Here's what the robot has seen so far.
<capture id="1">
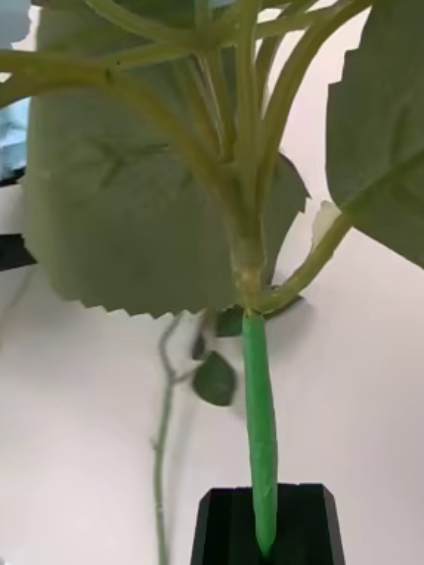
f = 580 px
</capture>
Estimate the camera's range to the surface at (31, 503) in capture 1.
556 millimetres
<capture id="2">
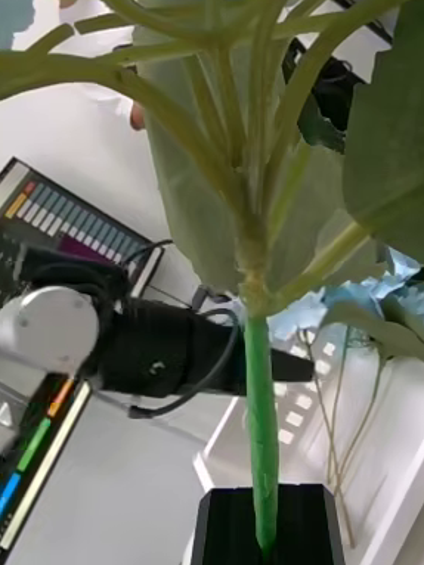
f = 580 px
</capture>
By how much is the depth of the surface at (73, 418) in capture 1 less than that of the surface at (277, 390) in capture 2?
235 millimetres
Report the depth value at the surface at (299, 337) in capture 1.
424 millimetres
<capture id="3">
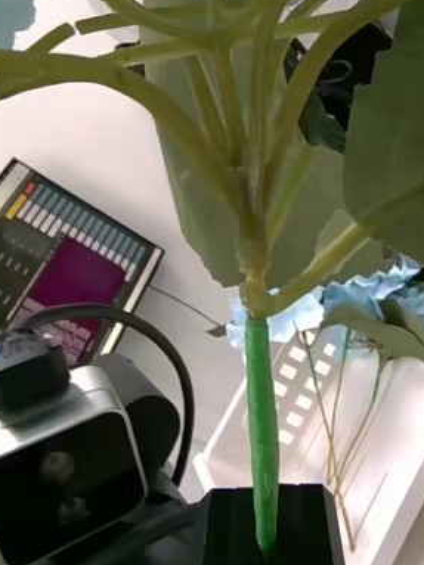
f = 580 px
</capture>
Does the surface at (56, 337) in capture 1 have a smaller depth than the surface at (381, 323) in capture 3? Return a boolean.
True
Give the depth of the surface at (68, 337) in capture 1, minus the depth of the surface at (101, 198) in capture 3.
-1583 millimetres
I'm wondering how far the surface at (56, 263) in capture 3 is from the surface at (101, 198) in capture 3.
299 millimetres
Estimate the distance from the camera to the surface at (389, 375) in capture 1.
394 millimetres
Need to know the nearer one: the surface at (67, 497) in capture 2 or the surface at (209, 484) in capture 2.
The surface at (209, 484) in capture 2
